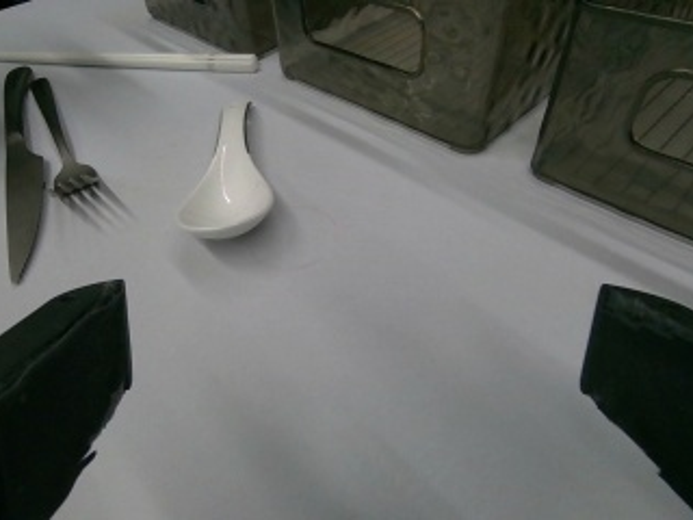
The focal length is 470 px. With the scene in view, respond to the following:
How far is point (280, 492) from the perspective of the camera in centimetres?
13.7

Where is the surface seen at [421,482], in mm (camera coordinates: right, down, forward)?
(21, 64, 137)

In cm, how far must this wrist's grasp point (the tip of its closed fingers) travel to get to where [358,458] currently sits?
5.9

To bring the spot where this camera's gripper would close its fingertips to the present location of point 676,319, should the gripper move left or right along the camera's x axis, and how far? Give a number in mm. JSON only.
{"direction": "right", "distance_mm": 50}

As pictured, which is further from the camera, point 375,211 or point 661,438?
point 375,211

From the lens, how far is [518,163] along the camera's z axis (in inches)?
8.96

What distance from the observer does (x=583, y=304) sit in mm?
173

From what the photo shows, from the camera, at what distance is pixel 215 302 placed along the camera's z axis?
0.184m

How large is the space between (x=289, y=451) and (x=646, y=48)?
0.178m

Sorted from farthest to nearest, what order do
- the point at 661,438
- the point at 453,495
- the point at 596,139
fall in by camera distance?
the point at 596,139 > the point at 453,495 > the point at 661,438

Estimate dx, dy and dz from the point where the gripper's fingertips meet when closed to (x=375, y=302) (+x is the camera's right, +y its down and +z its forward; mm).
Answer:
(11, 7, 67)

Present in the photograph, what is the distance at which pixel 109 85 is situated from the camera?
31.1 centimetres

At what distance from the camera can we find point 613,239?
0.634ft

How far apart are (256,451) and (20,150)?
0.238 m

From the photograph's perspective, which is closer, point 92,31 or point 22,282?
point 22,282

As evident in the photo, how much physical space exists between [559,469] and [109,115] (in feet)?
0.975

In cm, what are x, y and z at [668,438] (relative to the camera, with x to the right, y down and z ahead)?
(4.9, 2.7, 7.6)

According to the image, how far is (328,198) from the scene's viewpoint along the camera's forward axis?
219 millimetres

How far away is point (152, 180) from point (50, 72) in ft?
0.594

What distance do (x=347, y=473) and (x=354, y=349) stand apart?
0.137ft

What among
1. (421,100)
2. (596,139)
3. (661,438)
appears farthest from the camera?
(421,100)

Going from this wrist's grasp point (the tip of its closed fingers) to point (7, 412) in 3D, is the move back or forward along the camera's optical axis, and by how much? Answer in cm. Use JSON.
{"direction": "back", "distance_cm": 6.0}

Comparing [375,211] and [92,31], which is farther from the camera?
[92,31]

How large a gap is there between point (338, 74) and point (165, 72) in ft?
0.444

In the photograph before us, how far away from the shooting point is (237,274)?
0.633 ft

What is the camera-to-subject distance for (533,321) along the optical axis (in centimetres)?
17.0

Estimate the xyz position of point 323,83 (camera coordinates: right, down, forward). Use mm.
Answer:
(-14, -104, 278)
